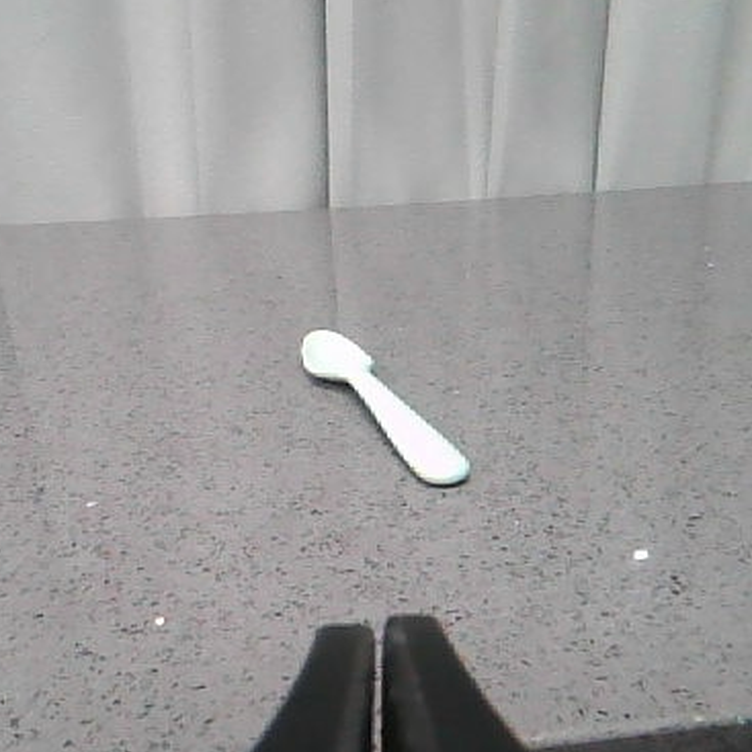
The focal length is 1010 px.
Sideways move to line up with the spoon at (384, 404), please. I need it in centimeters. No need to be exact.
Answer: right: 1 centimetre
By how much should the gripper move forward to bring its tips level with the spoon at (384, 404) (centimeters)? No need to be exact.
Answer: ~31 centimetres
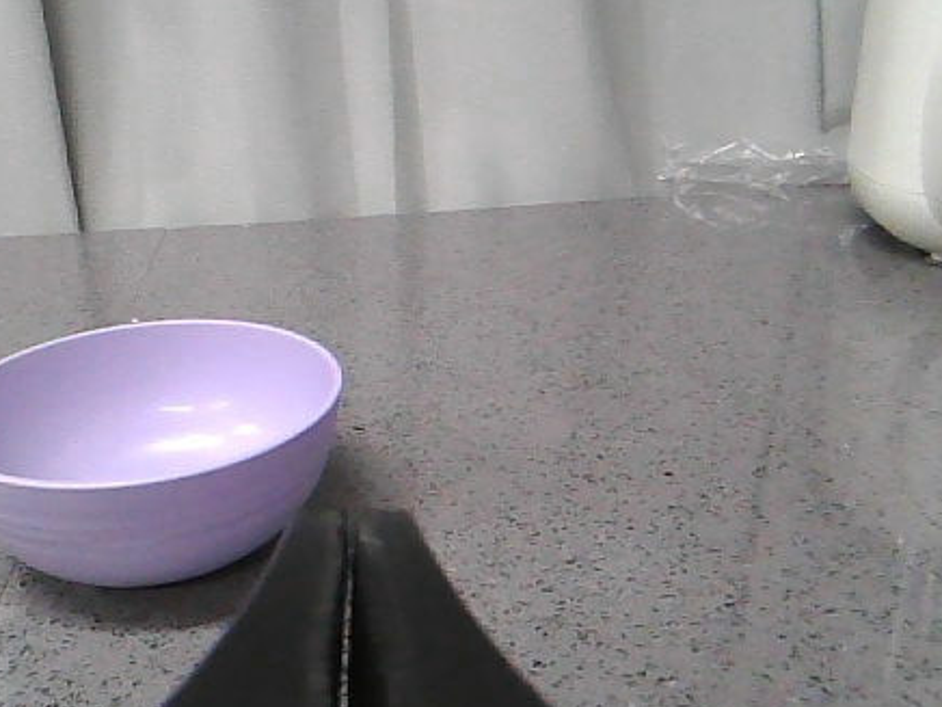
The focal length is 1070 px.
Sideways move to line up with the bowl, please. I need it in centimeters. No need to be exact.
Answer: left: 8 centimetres
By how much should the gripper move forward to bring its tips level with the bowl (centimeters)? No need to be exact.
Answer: ~26 centimetres
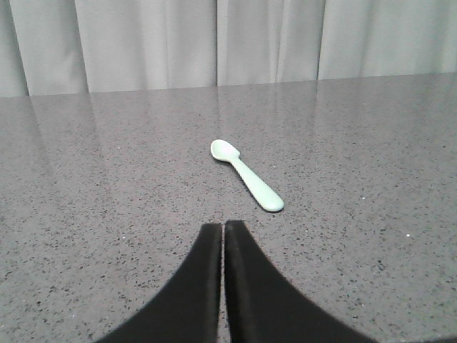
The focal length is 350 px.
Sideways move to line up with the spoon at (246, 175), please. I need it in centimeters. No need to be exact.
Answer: right: 3 centimetres
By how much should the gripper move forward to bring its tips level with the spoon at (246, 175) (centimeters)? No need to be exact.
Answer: ~24 centimetres
